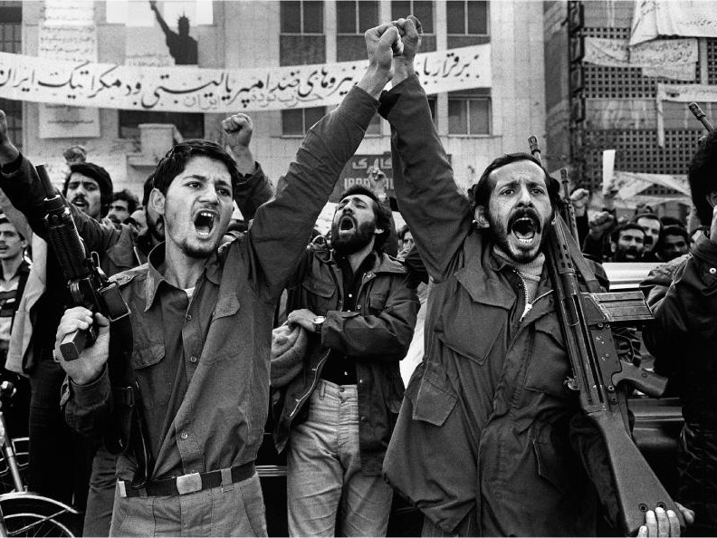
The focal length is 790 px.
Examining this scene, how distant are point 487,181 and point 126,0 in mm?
21337

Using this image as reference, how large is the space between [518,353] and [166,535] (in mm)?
1275

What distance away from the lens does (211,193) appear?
2562 millimetres

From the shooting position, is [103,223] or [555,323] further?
[103,223]

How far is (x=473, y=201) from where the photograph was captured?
3.14 m

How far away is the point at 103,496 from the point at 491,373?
1698 millimetres

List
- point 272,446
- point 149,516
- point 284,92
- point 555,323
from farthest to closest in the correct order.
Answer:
point 284,92, point 272,446, point 555,323, point 149,516

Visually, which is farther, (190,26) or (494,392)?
(190,26)

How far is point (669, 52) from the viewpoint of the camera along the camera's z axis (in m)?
21.0

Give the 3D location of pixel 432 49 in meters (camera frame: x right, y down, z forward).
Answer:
(2.15, -6.40, 23.07)

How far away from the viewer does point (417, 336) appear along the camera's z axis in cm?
479

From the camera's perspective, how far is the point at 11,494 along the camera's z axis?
4190 millimetres

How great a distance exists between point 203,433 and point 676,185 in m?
19.9

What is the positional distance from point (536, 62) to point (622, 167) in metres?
4.32

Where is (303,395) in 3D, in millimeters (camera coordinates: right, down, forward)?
(-268, 618, 3860)

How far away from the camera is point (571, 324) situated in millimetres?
2724

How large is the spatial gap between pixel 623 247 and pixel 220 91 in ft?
46.8

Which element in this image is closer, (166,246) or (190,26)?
(166,246)

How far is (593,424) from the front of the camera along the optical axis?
8.32 ft

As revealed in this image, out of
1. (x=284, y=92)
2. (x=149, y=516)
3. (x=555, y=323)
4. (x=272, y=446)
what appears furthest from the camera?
(x=284, y=92)

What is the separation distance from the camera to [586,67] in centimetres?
2130

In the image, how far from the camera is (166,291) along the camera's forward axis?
2524 mm

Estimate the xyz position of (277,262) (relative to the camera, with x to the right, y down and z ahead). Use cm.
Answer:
(-26, -2, 251)
